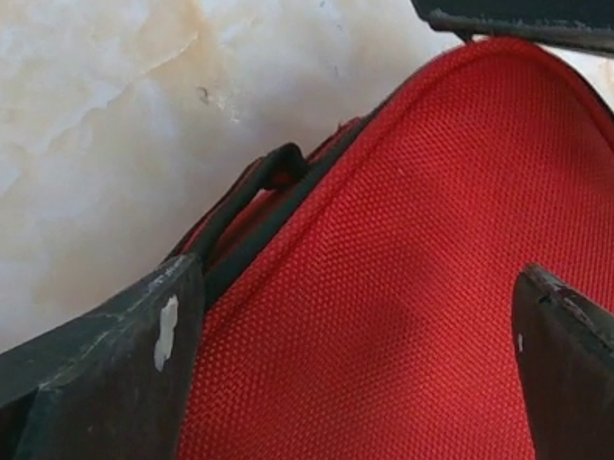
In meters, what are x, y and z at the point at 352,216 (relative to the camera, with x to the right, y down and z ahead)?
(0.011, -0.003, 0.166)

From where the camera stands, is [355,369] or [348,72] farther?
[348,72]

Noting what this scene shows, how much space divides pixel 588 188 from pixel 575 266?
0.023 m

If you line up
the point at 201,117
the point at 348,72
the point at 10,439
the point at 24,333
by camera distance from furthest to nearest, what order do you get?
the point at 348,72 > the point at 201,117 > the point at 24,333 > the point at 10,439

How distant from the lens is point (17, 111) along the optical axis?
0.233 m

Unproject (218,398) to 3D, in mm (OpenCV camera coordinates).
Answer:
(-19, 37, 151)

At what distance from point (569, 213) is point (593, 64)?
0.172m

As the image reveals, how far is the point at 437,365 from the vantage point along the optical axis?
17.2 centimetres

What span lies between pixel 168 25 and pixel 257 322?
144 mm

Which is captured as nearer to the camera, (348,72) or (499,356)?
(499,356)

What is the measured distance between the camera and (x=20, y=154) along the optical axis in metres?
0.232

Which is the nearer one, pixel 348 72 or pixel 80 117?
pixel 80 117

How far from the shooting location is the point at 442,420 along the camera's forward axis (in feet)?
0.565

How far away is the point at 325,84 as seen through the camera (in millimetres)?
273

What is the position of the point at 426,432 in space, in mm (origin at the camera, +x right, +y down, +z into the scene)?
(31, 51, 170)

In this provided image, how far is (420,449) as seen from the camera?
6.67 inches

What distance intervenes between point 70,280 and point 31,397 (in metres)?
0.164

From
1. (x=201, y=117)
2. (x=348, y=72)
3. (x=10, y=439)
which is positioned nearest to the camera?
(x=10, y=439)

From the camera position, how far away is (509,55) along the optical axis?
183mm

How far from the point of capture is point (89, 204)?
238 mm

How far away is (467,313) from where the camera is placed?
0.574ft

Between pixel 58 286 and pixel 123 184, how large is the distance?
41 mm

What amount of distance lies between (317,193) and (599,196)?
8.7 centimetres
